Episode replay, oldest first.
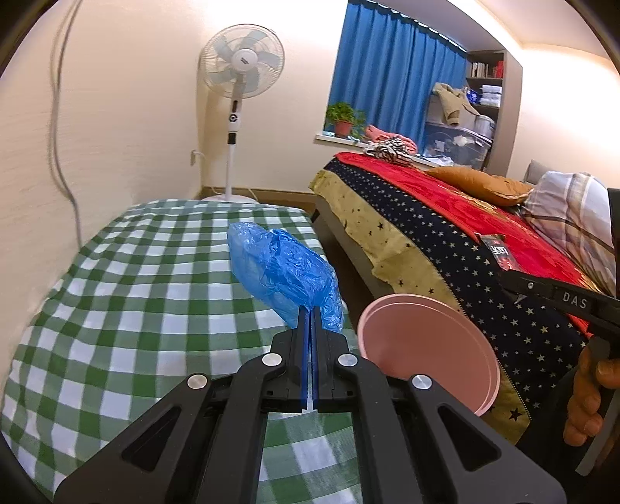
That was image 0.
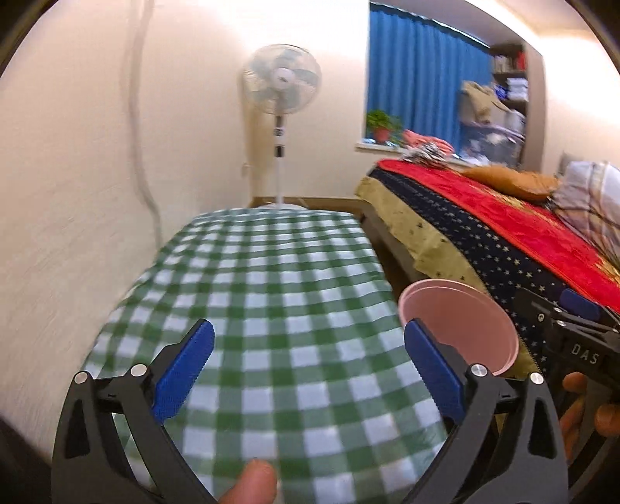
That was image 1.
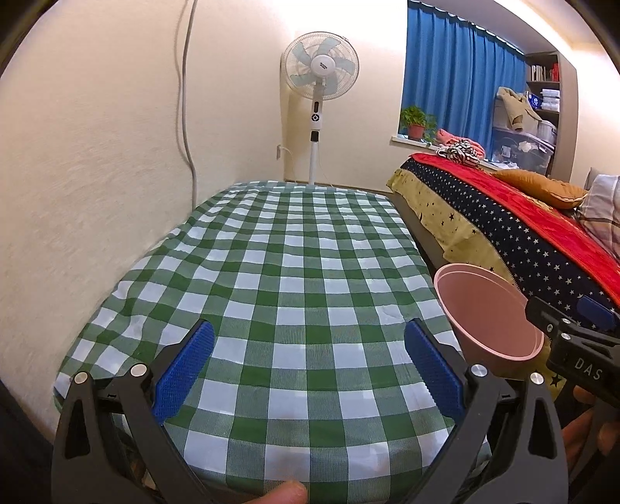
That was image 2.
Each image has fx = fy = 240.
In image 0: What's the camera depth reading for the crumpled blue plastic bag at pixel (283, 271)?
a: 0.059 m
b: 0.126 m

b: 0.126 m

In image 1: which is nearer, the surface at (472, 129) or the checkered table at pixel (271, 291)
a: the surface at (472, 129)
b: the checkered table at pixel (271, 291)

b: the checkered table at pixel (271, 291)

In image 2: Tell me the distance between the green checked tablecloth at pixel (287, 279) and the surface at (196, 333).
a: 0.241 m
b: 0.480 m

a: 0.241 m

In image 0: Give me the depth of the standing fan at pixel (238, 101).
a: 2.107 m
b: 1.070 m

b: 1.070 m

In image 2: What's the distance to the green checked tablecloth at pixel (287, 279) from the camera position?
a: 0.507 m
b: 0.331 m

b: 0.331 m

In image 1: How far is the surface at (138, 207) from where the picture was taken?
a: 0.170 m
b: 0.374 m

b: 0.374 m

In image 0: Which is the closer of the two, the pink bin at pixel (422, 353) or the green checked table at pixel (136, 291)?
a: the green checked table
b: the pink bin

a: the green checked table

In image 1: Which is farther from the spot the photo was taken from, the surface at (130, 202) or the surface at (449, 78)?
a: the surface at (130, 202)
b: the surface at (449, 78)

b: the surface at (449, 78)

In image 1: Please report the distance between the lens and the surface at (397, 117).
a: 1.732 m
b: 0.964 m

a: 1.732 m

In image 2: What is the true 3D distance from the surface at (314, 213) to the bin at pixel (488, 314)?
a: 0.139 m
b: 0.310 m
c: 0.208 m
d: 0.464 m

d: 0.464 m

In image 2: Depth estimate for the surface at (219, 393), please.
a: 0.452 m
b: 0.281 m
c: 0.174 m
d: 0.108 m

c: 0.174 m

